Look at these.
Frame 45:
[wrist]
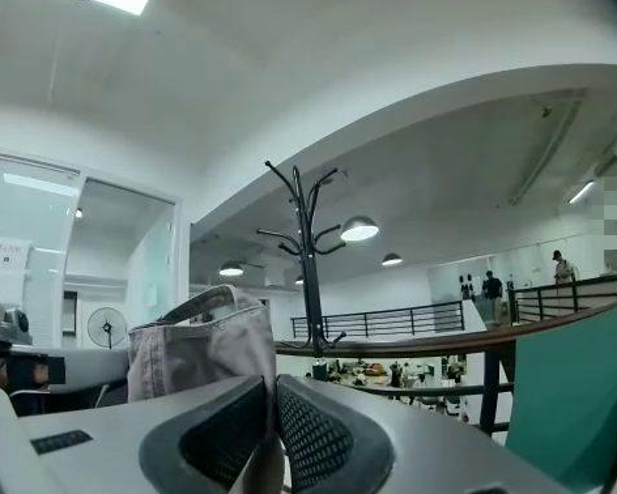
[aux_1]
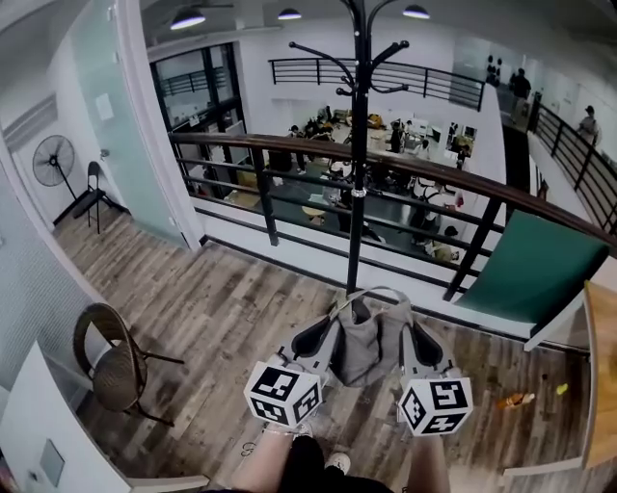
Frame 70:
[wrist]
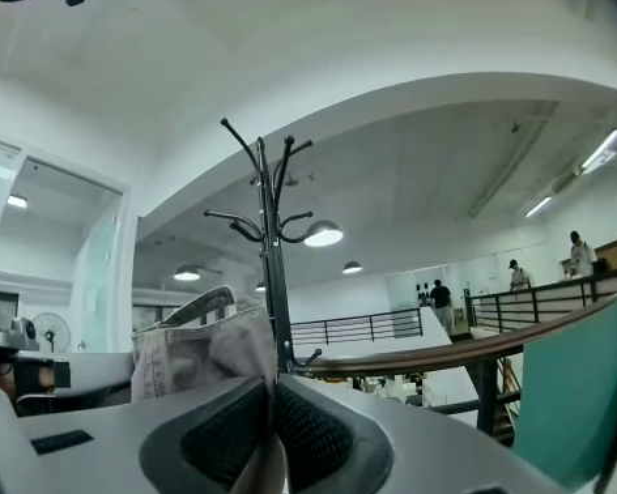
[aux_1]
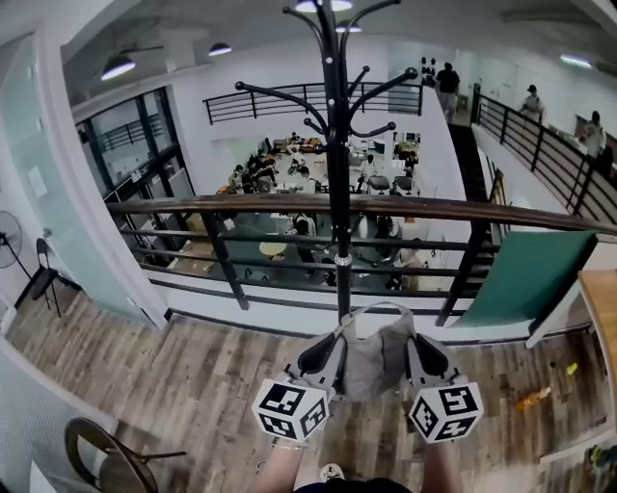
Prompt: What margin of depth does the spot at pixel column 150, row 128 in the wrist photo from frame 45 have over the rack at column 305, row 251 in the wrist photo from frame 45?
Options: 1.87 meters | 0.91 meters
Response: 0.91 meters

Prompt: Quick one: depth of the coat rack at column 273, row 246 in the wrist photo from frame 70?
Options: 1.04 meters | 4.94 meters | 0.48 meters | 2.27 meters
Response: 0.48 meters

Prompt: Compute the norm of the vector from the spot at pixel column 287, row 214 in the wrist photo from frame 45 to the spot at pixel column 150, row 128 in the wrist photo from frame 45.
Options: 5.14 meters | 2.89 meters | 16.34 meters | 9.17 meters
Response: 2.89 meters

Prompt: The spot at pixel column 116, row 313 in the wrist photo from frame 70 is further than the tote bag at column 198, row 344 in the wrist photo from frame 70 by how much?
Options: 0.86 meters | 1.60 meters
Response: 0.86 meters

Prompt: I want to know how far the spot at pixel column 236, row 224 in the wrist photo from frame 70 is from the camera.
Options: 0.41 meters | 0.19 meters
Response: 0.41 meters

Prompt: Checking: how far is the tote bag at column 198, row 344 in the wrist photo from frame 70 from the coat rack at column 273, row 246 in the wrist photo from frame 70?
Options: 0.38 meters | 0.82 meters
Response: 0.38 meters

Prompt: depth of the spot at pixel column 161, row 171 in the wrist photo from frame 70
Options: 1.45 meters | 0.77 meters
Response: 1.45 meters

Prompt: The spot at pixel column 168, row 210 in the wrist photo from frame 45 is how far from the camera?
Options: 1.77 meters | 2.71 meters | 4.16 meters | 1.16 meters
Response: 1.77 meters

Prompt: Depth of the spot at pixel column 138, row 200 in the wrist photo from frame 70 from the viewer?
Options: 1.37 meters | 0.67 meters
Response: 1.37 meters

